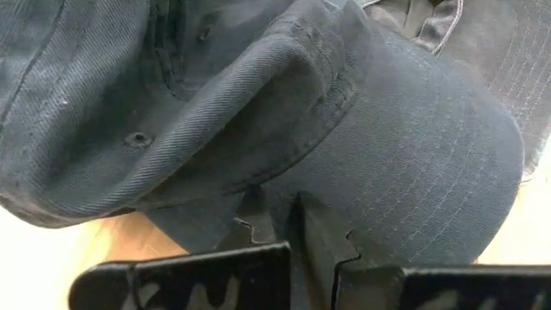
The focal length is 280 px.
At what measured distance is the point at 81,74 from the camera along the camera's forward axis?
0.09 m

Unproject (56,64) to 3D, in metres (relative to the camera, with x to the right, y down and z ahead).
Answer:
(-0.072, -0.030, 0.092)

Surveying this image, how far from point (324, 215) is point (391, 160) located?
0.05 m

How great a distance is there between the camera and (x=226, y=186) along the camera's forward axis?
11.4cm

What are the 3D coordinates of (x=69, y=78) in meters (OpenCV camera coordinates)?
(-0.068, -0.025, 0.093)

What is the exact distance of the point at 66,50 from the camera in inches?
3.64

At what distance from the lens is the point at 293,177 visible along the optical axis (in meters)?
0.12

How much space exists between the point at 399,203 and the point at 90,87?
0.13 metres

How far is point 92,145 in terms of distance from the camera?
99mm

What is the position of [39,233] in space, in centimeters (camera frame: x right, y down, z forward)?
(-11.2, 3.7, 13.2)

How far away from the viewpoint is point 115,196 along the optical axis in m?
0.09

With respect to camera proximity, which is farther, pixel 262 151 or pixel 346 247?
pixel 262 151

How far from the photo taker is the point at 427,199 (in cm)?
12.2

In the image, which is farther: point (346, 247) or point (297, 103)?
point (297, 103)

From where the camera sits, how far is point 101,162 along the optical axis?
0.328 feet

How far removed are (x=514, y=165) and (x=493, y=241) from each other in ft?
0.13

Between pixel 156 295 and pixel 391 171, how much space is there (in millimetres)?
108

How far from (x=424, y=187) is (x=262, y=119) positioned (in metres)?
0.08

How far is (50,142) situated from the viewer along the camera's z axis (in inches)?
3.54

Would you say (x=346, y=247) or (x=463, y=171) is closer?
(x=346, y=247)

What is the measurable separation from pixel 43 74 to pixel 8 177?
3.5 centimetres
